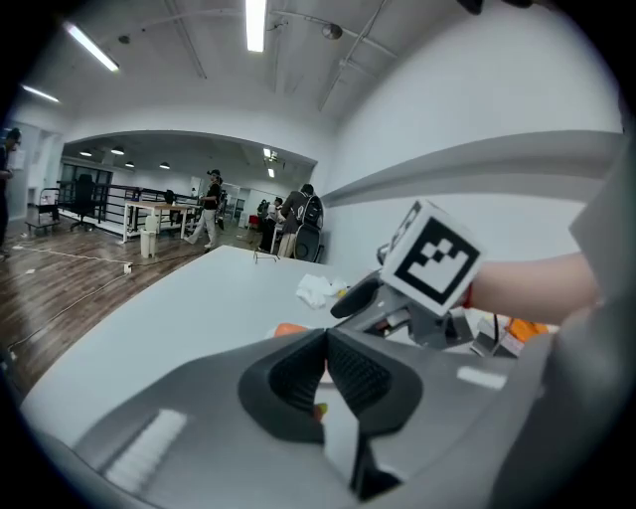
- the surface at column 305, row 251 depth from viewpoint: 156 centimeters
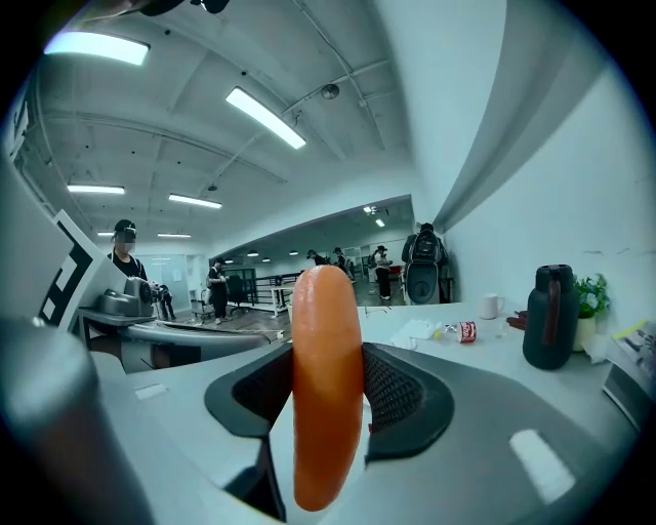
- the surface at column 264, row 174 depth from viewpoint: 303 centimeters
